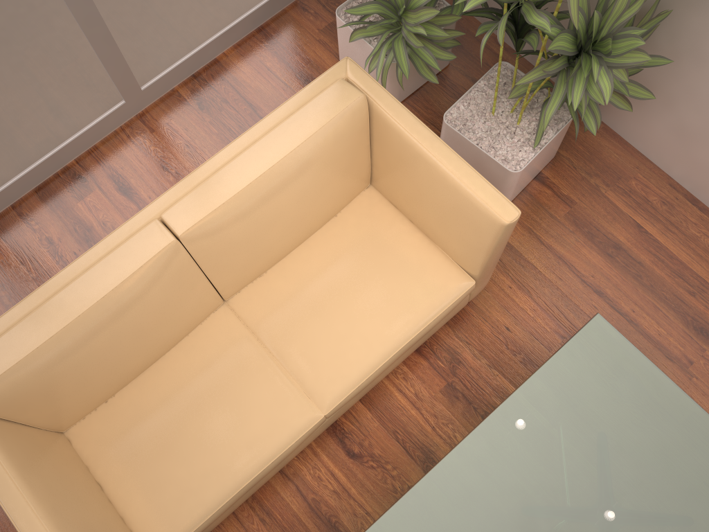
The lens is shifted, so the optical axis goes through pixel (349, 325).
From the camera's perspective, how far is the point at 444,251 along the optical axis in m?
2.36

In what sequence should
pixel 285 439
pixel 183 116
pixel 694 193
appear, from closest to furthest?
pixel 285 439 < pixel 694 193 < pixel 183 116

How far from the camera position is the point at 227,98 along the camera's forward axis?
3.10m

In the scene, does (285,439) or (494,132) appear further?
(494,132)

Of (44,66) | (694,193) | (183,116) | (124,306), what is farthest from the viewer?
(183,116)

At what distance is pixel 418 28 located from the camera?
2.32 meters

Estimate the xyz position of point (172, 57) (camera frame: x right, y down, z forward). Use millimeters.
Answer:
(-862, -1301, 2972)

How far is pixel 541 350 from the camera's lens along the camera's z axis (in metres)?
2.63

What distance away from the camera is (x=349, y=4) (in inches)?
113

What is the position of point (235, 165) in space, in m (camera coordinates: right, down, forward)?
(-0.38, -0.53, 2.02)

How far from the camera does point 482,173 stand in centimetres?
272

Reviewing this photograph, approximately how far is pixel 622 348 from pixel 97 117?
2533 mm

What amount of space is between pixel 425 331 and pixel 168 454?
1.02m

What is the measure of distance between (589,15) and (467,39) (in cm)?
134

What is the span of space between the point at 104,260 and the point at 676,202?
247 centimetres

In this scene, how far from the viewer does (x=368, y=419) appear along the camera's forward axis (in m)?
2.57

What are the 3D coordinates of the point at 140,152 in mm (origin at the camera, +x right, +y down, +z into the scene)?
(-1036, -853, 3020)

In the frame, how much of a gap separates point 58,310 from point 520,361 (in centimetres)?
180

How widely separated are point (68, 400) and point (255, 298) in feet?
2.42

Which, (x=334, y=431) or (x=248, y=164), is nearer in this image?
(x=248, y=164)

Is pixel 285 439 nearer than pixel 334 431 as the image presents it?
Yes

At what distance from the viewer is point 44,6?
7.72 ft

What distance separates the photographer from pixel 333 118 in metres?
2.05
